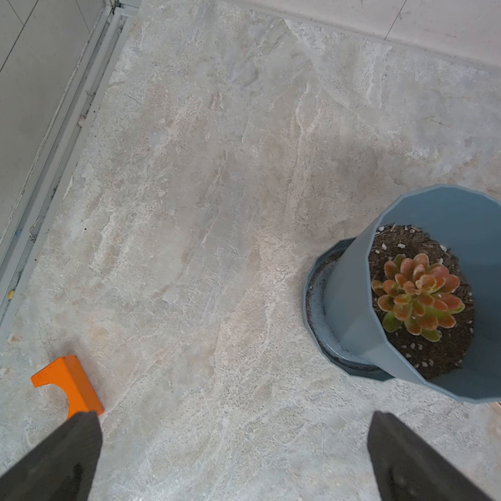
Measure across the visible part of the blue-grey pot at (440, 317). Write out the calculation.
Physical span ≈ 14.4 cm
Edges: (407, 381), (500, 203)
Span in pixels = √((500 − 407)² + (381 − 203)²) = 201 px
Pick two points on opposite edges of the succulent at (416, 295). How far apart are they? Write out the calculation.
Physical span ≈ 6.2 cm
Edges: (409, 332), (426, 254)
Span in pixels = √((426 − 409)² + (332 − 254)²) = 80 px
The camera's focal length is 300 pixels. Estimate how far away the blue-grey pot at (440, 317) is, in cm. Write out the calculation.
Depth = focal length × physical span ÷ span in pixels = 300 × 14.4 ÷ 201 = 21.5 cm
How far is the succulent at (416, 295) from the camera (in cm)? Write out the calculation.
Depth = focal length × physical span ÷ span in pixels = 300 × 6.2 ÷ 80 = 23.2 cm
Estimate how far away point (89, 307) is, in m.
0.304
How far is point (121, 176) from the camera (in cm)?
34.1
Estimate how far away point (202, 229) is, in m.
0.332
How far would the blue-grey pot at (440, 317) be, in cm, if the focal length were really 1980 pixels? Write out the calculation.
Depth = focal length × physical span ÷ span in pixels = 1980 × 14.4 ÷ 201 = 141.9 cm
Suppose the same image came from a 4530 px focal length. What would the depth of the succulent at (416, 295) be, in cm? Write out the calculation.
Depth = focal length × physical span ÷ span in pixels = 4530 × 6.2 ÷ 80 = 351.1 cm
